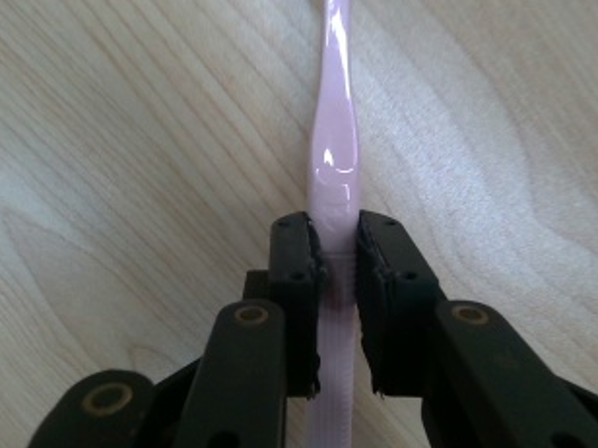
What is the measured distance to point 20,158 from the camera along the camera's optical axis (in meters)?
0.126

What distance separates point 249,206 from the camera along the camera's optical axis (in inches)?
4.94

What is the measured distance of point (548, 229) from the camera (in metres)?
0.124

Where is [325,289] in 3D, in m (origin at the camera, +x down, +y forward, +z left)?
(0.015, 0.096, -0.006)

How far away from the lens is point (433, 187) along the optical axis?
0.123m

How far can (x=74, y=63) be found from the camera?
123 mm

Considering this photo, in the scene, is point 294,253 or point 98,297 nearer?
point 294,253

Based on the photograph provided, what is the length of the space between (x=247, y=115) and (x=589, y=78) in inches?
3.84

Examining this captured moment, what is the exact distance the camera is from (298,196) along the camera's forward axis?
0.125 m

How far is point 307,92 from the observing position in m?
0.121

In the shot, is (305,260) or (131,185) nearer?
(305,260)

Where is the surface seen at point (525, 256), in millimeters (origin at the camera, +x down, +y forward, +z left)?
(10, 125, -67)

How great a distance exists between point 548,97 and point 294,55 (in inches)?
2.89

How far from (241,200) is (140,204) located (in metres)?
0.031

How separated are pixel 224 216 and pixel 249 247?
1.2 cm

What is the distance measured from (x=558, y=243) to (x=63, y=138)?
0.150 m

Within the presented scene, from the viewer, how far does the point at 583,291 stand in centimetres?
12.5

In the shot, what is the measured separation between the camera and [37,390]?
5.27 inches

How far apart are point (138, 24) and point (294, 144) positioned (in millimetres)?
57

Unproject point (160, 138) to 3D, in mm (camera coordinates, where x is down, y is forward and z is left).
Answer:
(-25, 124, 41)

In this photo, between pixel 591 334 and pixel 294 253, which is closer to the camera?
pixel 294 253
